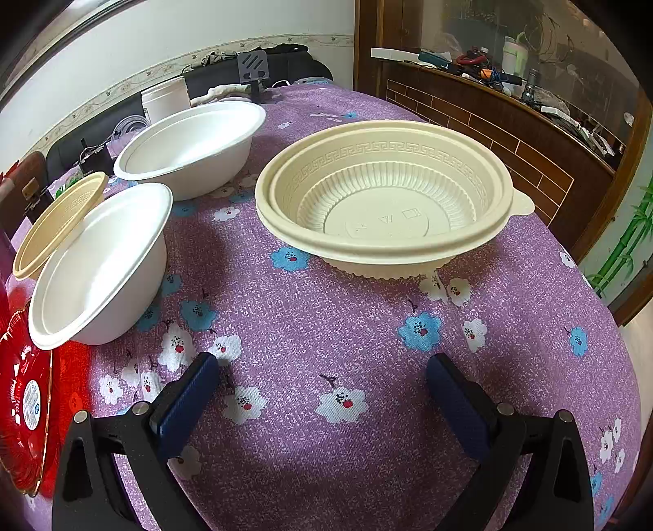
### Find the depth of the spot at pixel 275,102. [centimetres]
approx. 34.7 centimetres

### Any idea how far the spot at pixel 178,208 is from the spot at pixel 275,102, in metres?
approx. 0.293 metres

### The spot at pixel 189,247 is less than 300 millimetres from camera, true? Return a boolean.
true

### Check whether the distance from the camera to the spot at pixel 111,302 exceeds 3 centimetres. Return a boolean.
true

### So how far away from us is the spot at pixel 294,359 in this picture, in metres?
approx. 0.119 metres

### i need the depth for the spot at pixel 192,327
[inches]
approx. 4.9 inches

